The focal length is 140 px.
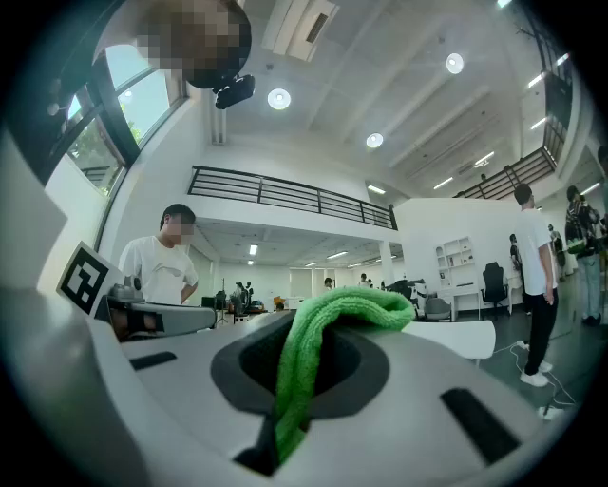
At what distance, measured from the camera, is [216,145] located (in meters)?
3.056

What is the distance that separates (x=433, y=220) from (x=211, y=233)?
639.3cm

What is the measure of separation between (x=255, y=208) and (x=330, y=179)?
262.5 centimetres

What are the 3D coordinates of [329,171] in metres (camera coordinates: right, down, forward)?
(0.817, -2.191, 4.216)

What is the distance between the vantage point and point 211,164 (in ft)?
9.600

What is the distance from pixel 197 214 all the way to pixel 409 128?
271.54 inches

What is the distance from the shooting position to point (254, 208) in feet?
8.868

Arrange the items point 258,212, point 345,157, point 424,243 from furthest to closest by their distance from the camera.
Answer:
point 345,157
point 424,243
point 258,212

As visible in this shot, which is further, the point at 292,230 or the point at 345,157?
the point at 345,157

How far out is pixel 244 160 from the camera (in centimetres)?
326.7

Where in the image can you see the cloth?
(314, 352)

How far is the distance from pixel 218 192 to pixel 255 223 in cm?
121.0

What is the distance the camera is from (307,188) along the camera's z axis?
3655 mm

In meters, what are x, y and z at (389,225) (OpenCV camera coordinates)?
(3.096, -0.546, 4.695)

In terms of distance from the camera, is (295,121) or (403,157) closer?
(295,121)

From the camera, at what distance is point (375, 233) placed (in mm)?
3877

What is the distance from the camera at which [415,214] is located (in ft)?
12.540

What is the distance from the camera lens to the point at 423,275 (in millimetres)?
3314
